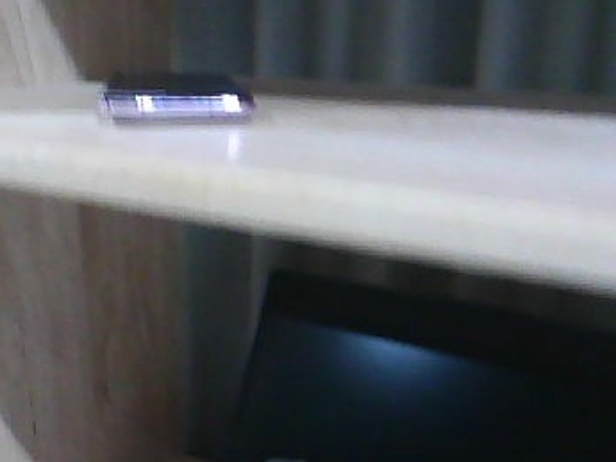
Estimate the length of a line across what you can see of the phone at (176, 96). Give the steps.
Real size ≈ 7.0 cm
Endpoints: (102, 96), (250, 96)
Size in pixels = 250 - 102 = 148 px
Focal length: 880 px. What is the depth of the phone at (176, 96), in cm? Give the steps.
Depth = focal length × real size / size in pixels = 880 × 7.0 / 148 = 41.6 cm
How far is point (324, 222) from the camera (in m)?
0.282
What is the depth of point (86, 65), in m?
0.602
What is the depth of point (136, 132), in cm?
39.3
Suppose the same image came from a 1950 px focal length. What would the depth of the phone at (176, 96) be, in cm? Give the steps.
Depth = focal length × real size / size in pixels = 1950 × 7.0 / 148 = 92.2 cm
